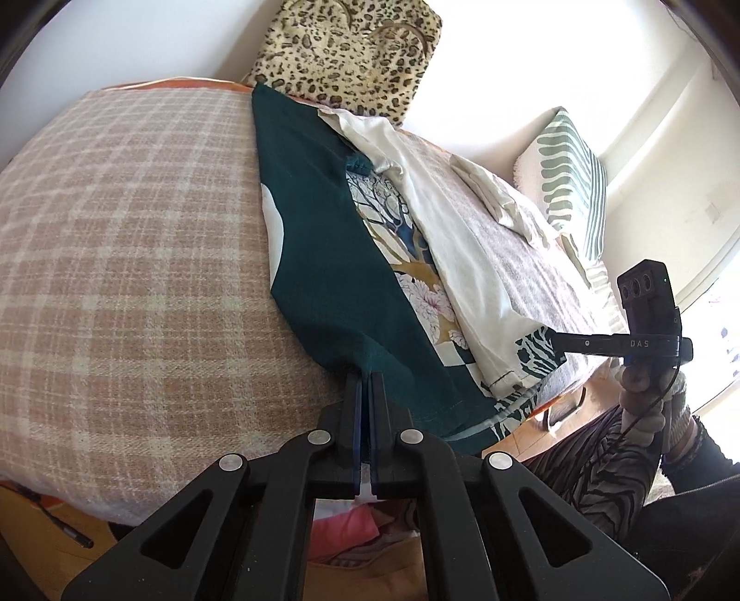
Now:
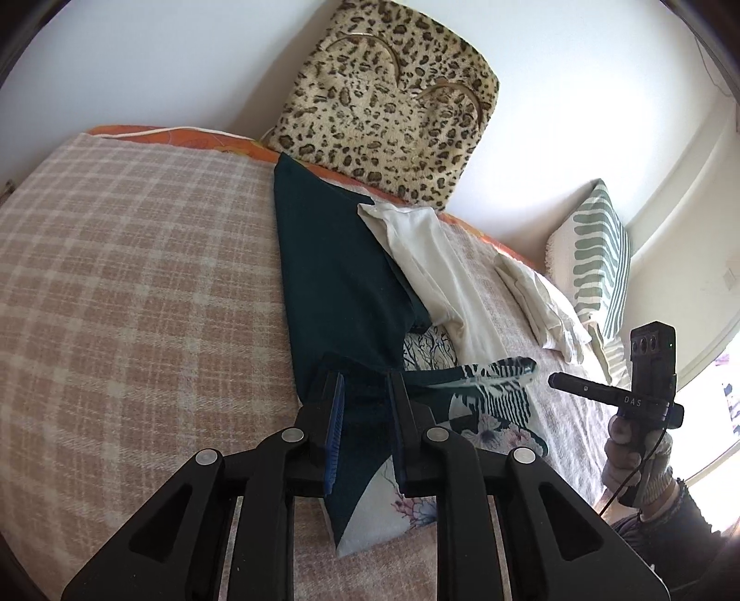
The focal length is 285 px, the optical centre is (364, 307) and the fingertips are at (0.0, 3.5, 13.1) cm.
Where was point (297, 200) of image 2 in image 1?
[270, 110]
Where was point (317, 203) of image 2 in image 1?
[286, 111]
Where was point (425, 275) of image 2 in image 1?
[369, 144]
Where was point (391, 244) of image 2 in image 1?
[343, 128]
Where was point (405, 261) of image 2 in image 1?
[354, 137]
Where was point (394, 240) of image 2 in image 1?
[346, 126]
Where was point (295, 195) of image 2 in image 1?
[268, 107]
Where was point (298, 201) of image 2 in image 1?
[271, 110]
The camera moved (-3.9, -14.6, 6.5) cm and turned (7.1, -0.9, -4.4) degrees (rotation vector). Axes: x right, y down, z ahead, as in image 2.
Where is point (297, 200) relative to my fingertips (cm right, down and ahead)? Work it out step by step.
In image 1: (270, 110)
Lens distortion: too large to triangulate
Estimated depth ~ 31.7 cm
Right of the camera ~ -8.0 cm
Down from the camera ~ -12.7 cm
Offset = (right, down, depth) - fingertips = (-8.0, -12.7, 31.7) - (0.0, 3.5, 13.1) = (-8.0, -16.2, 18.6) cm
Between the fingers? no
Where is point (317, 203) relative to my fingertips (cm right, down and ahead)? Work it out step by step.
In image 1: (286, 111)
Lens distortion: too large to triangulate
Estimated depth ~ 33.1 cm
Right of the camera ~ -5.7 cm
Down from the camera ~ -12.7 cm
Offset = (right, down, depth) - fingertips = (-5.7, -12.7, 33.1) - (0.0, 3.5, 13.1) = (-5.7, -16.2, 20.0) cm
Between the fingers? no
